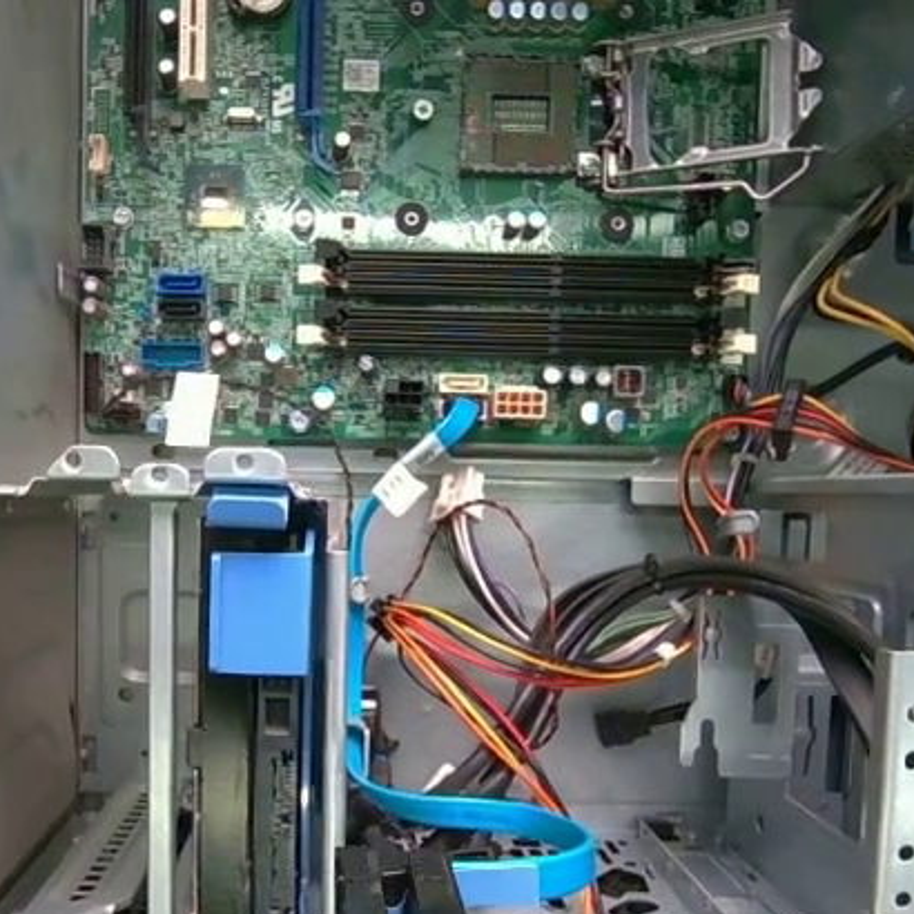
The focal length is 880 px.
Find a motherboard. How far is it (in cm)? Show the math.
Position in the image: (351, 217)
Edge pixels: (83, 225), (754, 225)
Span in pixels = 754 - 83 = 671 px
Real span ~ 24.2 cm
Depth = focal length * real span / span in pixels = 880 * 24.2 / 671 = 31.7 cm
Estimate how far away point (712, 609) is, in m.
0.285
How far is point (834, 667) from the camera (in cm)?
23.8
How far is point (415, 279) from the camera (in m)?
0.316
